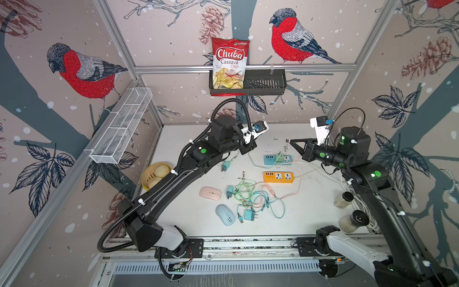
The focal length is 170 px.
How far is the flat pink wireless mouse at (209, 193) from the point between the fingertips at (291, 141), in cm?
49.0
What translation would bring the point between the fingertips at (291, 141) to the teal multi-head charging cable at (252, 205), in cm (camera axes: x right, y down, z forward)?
-12.2, 31.6, 21.5
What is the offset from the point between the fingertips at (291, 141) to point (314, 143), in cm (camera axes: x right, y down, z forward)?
3.8, 0.3, -10.7
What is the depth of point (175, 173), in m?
0.454
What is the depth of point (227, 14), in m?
0.796
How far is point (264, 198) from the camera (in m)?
0.887
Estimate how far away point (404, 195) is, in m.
0.693
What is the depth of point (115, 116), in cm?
76.7
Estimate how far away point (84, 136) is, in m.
0.663
